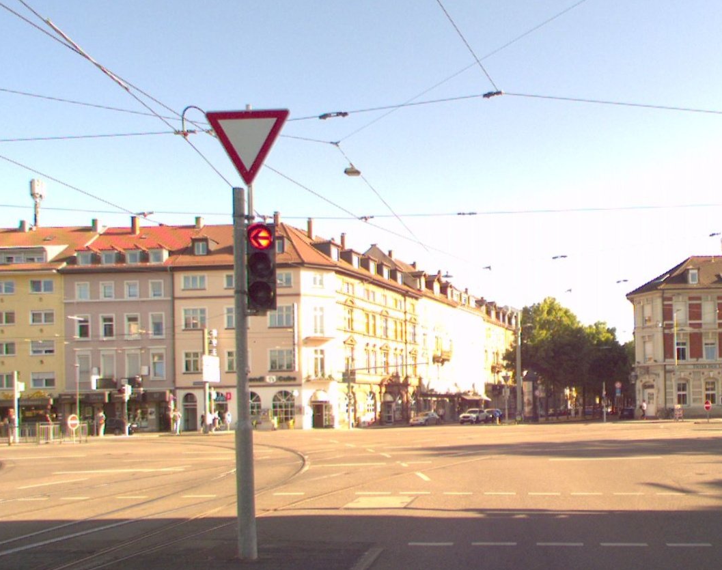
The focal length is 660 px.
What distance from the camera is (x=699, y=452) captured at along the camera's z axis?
53.0 ft

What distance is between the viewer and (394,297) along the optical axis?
7315 centimetres

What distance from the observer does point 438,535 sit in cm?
711

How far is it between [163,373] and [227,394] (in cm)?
626

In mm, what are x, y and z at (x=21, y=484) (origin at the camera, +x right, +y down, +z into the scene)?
(-6584, 4035, 14509)

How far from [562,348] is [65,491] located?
59.1 meters

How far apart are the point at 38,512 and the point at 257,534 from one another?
203 inches

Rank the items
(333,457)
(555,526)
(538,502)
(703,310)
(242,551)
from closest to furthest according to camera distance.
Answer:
(242,551), (555,526), (538,502), (333,457), (703,310)

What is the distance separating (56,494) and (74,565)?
6845 millimetres

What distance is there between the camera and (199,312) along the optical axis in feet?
207

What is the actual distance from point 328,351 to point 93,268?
21218mm

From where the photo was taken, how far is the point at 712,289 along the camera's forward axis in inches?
2078

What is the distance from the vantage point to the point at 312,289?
61.5 m

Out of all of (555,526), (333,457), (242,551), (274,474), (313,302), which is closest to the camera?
(242,551)

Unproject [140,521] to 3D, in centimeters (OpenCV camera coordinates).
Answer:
(-275, 302, 890)

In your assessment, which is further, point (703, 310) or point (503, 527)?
point (703, 310)

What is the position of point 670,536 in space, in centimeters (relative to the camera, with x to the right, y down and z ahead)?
(336, 267, 643)

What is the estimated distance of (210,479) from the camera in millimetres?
14104

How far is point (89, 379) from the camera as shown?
211 feet

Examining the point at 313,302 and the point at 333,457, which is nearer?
the point at 333,457

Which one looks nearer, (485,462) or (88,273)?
(485,462)

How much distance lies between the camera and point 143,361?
6344 centimetres

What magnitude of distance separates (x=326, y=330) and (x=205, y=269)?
11.6 m
